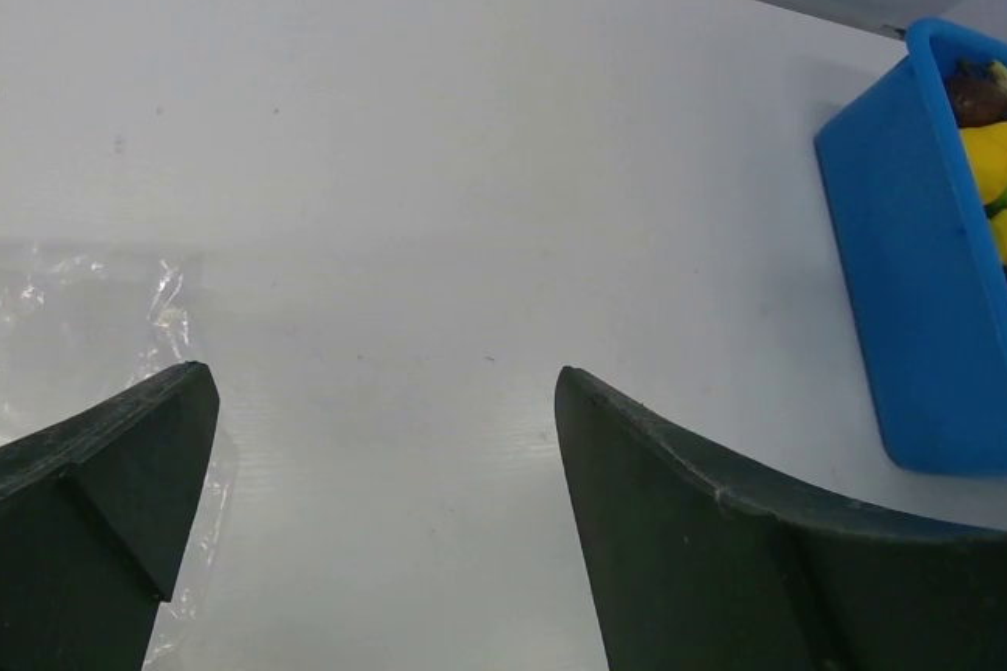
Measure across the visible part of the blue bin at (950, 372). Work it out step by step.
Actual size ~ 36.4 cm
Edge pixels: (934, 19), (934, 472)
Size in the image = 472 - 19 = 453 px
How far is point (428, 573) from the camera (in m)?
0.392
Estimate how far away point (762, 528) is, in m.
0.066
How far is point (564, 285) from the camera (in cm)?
49.3
